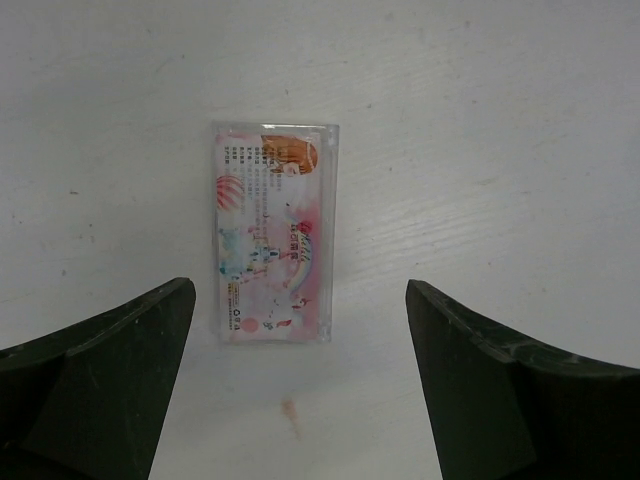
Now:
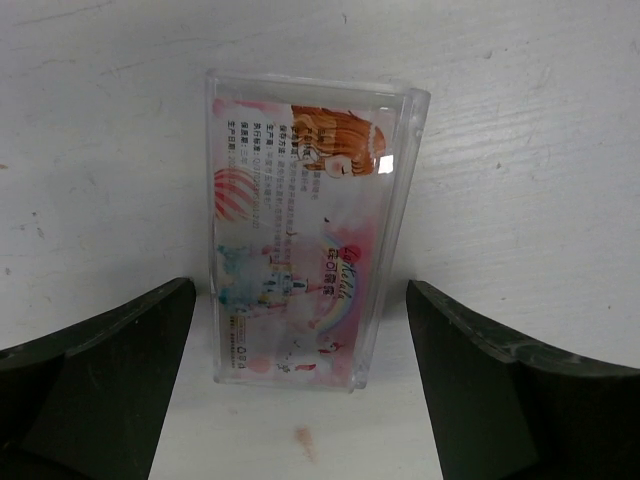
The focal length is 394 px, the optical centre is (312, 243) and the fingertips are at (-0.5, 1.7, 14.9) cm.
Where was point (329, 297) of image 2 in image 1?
[295, 261]
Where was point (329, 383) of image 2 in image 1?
[302, 336]
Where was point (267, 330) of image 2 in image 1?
[254, 293]
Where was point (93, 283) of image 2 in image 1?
[126, 277]
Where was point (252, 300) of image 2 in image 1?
[243, 269]
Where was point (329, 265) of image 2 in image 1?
[292, 236]
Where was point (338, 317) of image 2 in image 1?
[303, 276]
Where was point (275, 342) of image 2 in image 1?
[260, 302]
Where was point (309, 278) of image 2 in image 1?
[280, 247]
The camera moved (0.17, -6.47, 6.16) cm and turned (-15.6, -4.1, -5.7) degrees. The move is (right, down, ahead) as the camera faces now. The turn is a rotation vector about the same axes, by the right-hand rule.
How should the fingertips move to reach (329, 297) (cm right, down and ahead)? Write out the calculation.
In image 1: (295, 261)
Lens distortion: small
Corrected for the turn = (295, 261) rotated by (15.6, 4.1, 5.7) degrees = (327, 152)
Shift in y = 152 - 297 = -145 px
Pixels from centre = 152 - 243 = -91 px
Depth = (focal length · move down - pixels from centre · move ahead) / shift = (394 · (-6.47) - (-91) · 6.16) / (-145) = (-2549.18 - (-560.56)) / (-145) = -1988.62 / (-145) = 13.7 cm
Right of the camera = (x - centre x) · depth / focal length = (329 - 312) · 13.7 / 394 = 0.6 cm
Down from the camera = (y - centre y) · depth / focal length = (297 - 243) · 13.7 / 394 = 1.9 cm
From the fingertips = (right, down, depth) - fingertips = (0.6, 1.9, 13.7) - (-0.5, 1.7, 14.9) = (1.1, 0.2, -1.2) cm
Would the fingertips close on that exact spot? yes
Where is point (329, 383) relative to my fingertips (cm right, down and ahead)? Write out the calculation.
In image 1: (302, 336)
Lens distortion: small
Corrected for the turn = (302, 336) rotated by (15.6, 4.1, 5.7) degrees = (327, 227)
Shift in y = 227 - 383 = -156 px
Pixels from centre = 227 - 243 = -16 px
Depth = (focal length · move down - pixels from centre · move ahead) / shift = (394 · (-6.47) - (-16) · 6.16) / (-156) = (-2549.18 - (-98.56)) / (-156) = -2450.62 / (-156) = 15.7 cm
Right of the camera = (x - centre x) · depth / focal length = (329 - 312) · 15.7 / 394 = 0.7 cm
Down from the camera = (y - centre y) · depth / focal length = (383 - 243) · 15.7 / 394 = 5.6 cm
From the fingertips = (right, down, depth) - fingertips = (0.7, 5.6, 15.7) - (-0.5, 1.7, 14.9) = (1.2, 3.9, 0.8) cm
Would the fingertips close on that exact spot? no
